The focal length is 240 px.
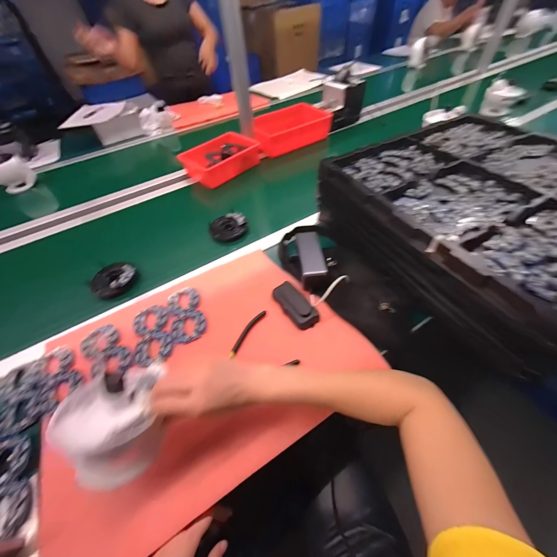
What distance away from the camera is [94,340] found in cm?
45.6

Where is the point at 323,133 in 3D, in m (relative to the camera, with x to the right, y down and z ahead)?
(0.181, -0.579, 0.970)

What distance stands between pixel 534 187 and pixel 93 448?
0.785 m

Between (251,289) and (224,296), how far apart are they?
2.26 inches

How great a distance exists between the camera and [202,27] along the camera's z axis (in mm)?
1322

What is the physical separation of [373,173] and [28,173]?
1259 mm

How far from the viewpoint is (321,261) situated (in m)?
0.499

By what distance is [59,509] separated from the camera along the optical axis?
317 millimetres

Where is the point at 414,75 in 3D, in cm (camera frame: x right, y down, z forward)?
(88.9, -132.9, 158.9)

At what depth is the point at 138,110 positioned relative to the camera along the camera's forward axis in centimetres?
115.8

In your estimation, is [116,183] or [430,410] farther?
[116,183]

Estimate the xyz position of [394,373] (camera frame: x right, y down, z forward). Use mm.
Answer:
(163, 134, 341)

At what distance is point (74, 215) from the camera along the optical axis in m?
0.763

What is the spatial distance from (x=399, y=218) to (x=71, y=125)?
143.3 cm

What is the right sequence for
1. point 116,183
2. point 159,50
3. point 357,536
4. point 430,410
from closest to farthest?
1. point 430,410
2. point 357,536
3. point 116,183
4. point 159,50

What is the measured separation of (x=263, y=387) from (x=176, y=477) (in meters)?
0.200

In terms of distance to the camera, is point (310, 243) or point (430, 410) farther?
point (310, 243)

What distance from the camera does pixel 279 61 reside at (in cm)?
219.1

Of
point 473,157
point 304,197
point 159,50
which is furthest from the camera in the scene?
point 159,50

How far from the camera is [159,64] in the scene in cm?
131.8

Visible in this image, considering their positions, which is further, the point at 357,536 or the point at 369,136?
the point at 369,136

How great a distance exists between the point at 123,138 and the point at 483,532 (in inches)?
62.31

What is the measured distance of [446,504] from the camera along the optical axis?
8.20 inches
